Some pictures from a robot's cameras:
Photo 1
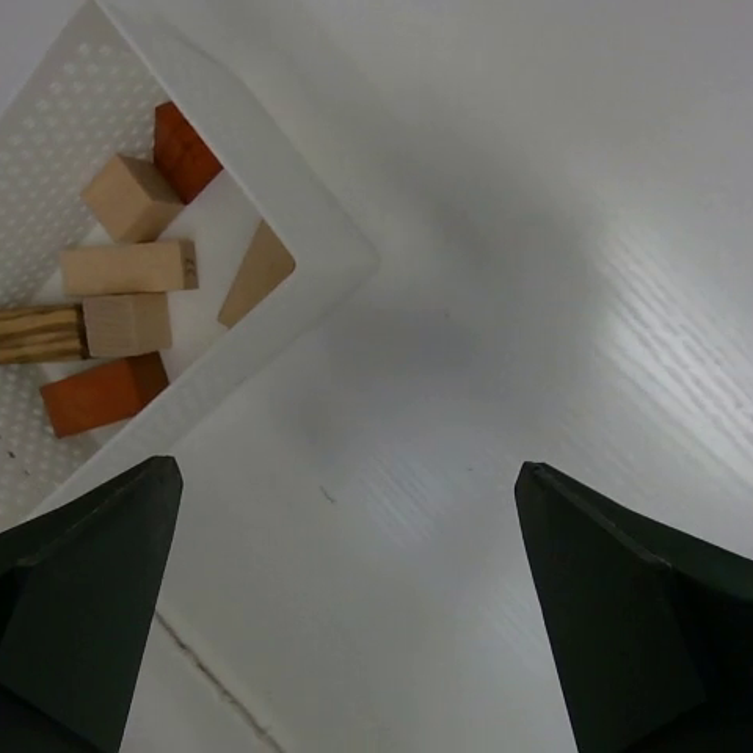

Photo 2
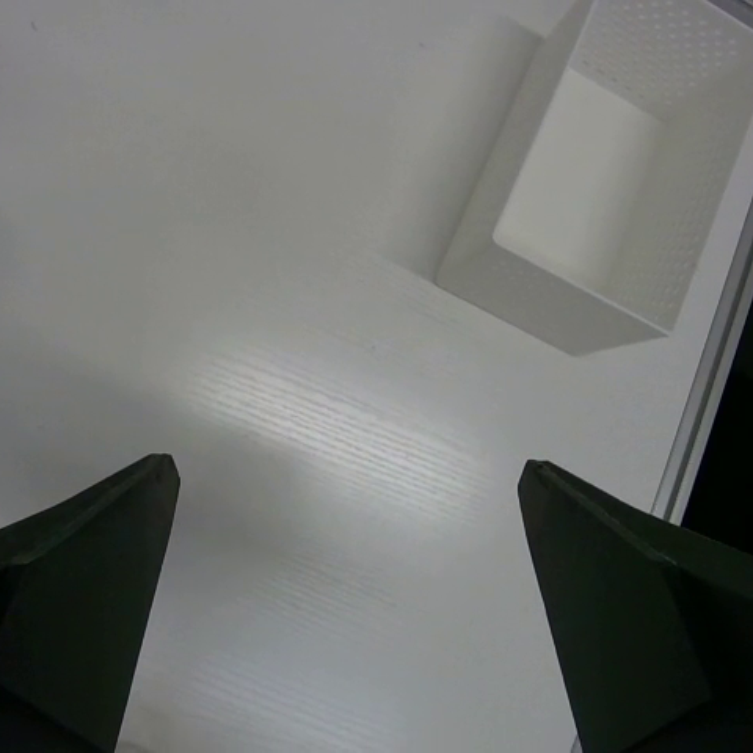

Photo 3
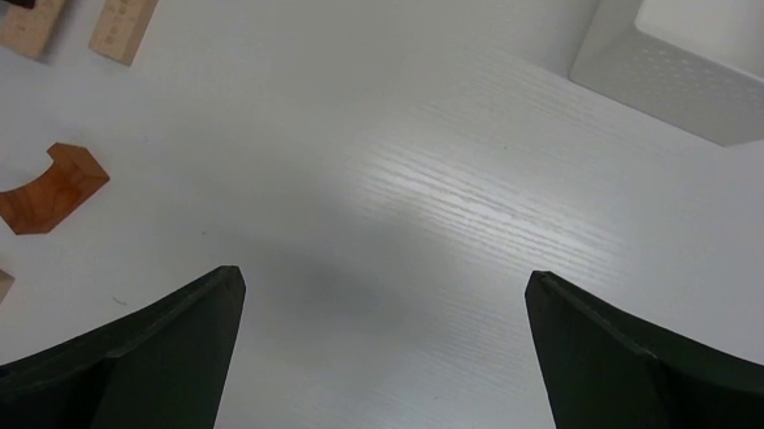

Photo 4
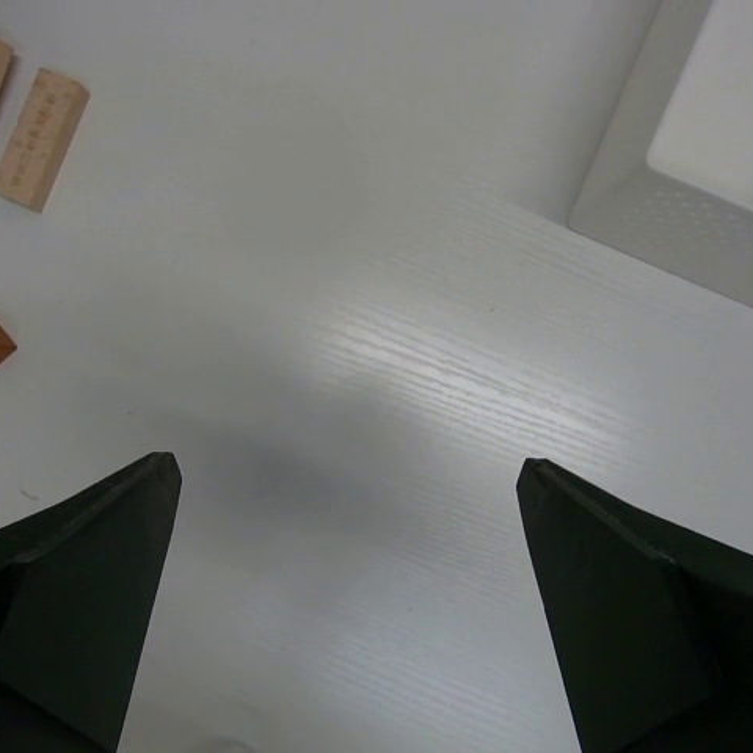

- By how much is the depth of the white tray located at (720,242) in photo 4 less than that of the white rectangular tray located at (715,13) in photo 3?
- 2.4 in
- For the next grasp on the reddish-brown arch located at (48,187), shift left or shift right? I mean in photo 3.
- Left
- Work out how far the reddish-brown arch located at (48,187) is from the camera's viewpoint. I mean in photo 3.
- 13.5 in
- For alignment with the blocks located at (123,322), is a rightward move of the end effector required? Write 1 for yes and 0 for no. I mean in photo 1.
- 0
